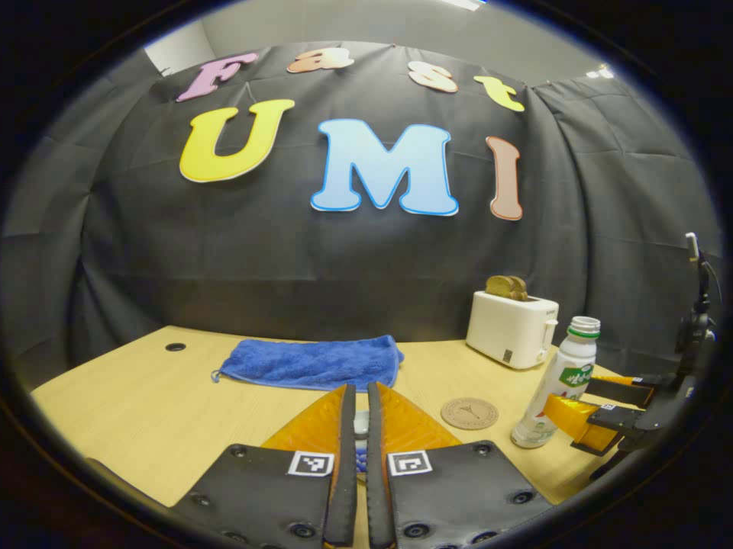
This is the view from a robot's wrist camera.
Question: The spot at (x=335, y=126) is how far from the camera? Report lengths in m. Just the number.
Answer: 0.626

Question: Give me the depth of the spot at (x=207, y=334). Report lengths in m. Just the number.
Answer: 0.620

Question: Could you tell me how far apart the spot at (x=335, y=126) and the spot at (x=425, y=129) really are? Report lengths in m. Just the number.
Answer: 0.288

